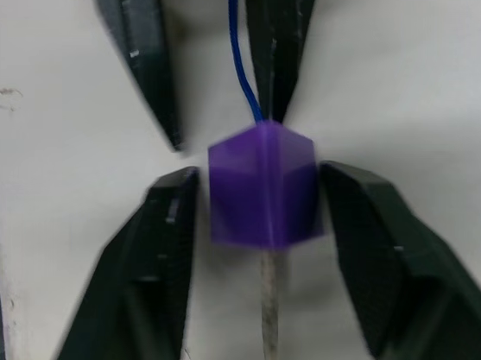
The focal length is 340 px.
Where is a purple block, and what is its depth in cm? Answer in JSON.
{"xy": [263, 182], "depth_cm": 7.7}
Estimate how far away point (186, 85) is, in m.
0.104
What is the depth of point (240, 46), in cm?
10.4
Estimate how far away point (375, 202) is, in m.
0.070
